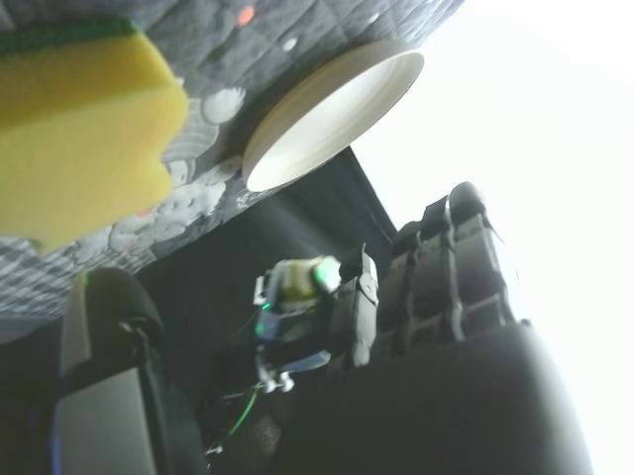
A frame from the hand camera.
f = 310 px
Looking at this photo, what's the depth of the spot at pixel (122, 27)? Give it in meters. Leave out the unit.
0.090

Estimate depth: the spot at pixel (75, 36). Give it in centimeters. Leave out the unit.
8.3

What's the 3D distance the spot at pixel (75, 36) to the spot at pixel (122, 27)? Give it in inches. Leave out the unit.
0.5

